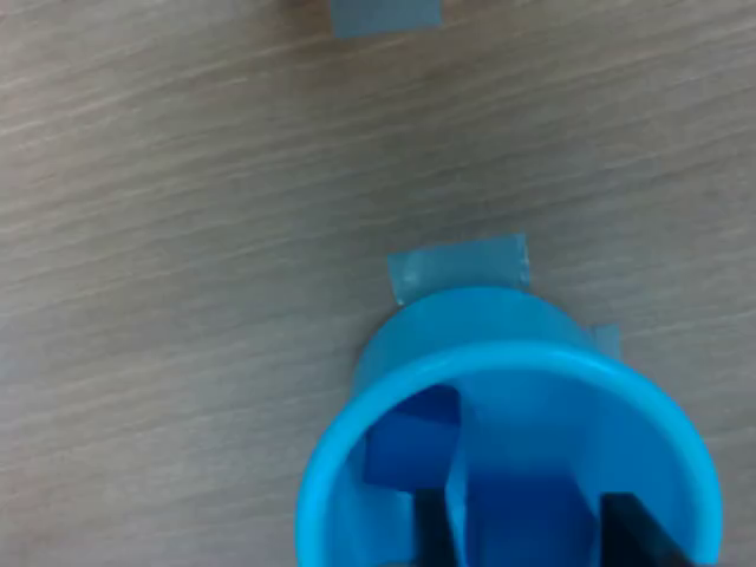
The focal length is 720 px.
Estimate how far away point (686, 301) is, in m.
0.231
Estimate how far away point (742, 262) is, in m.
0.226
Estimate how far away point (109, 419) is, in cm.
25.0
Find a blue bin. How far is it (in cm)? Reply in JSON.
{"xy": [478, 380], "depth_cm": 23.8}
